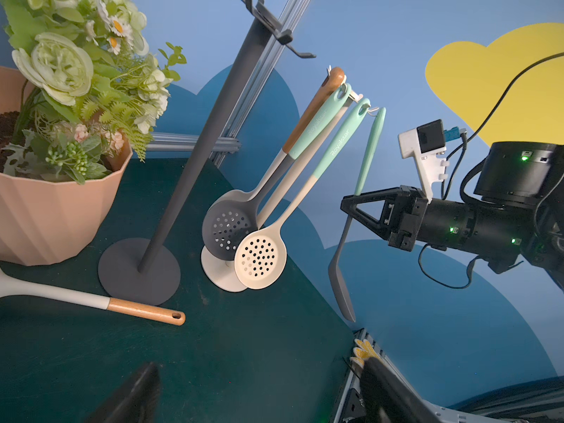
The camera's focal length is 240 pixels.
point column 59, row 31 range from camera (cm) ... 21.2
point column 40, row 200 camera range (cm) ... 22.5
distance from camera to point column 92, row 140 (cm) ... 27.3
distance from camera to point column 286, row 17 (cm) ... 62.4
